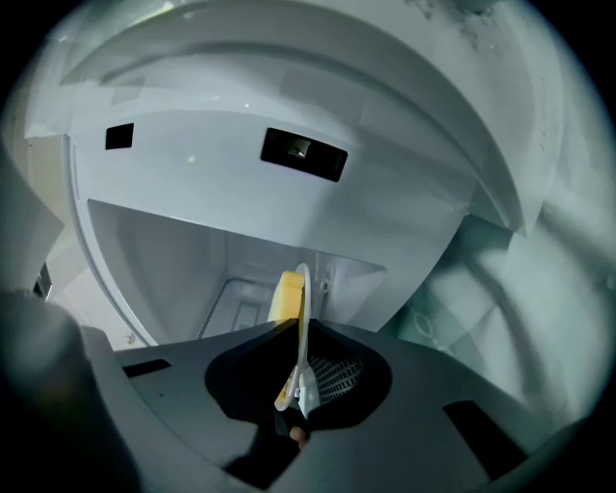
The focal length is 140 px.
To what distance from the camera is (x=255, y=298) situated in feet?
1.19

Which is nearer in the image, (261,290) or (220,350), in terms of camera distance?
(220,350)

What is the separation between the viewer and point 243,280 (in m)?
0.38

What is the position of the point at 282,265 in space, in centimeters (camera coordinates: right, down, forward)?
(-6.1, 4.7, 36.6)

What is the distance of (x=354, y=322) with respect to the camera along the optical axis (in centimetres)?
7.7

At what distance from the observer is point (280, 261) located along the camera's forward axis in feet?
1.18

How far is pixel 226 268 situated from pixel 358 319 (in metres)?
0.38

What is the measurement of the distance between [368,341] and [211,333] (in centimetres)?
33.9

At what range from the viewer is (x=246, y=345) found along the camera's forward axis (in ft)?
0.20

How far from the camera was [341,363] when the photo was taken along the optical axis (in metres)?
0.07

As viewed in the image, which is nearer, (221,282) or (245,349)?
(245,349)

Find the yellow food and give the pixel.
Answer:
[286, 297]

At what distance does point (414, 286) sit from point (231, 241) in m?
0.36

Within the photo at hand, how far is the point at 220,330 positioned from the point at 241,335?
293mm

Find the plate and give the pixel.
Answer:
(306, 297)

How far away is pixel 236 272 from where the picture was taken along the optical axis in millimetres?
373

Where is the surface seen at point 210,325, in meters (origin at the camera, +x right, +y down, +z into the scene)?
(-0.217, 0.179, 0.269)

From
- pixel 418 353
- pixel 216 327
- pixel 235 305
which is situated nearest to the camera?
pixel 418 353

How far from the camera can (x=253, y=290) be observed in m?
0.37
